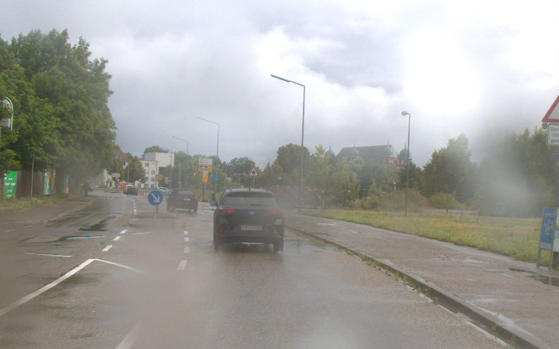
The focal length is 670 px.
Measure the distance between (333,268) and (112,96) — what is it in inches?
1951

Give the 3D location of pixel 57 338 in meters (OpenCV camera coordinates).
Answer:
(-2.35, 1.66, 7.06)

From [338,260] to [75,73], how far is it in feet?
147

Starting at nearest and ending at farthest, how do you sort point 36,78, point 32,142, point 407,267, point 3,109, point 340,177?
point 407,267, point 3,109, point 32,142, point 36,78, point 340,177

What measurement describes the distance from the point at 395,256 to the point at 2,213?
19500 mm

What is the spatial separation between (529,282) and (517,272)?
1635 millimetres

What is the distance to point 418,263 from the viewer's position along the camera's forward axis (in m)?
14.6

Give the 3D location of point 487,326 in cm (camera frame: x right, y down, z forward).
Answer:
(247, 172, 787)

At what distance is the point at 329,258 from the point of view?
15917 mm

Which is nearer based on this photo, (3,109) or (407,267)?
(407,267)

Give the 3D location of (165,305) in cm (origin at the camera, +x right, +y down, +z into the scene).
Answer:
(-158, 173, 921)

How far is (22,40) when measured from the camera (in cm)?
5459

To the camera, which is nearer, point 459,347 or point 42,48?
point 459,347

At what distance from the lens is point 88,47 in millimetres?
58093

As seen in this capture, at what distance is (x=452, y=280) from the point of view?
11528mm

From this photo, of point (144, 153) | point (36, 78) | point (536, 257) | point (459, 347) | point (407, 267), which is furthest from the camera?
point (36, 78)

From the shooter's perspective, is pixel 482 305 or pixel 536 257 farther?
pixel 536 257

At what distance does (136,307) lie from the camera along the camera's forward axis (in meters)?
9.14

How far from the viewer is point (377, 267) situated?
1405cm

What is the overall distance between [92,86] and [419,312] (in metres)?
54.8

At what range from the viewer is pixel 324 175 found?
69.3 metres

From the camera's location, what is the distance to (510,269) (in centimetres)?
1470

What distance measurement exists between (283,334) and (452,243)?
46.5 ft
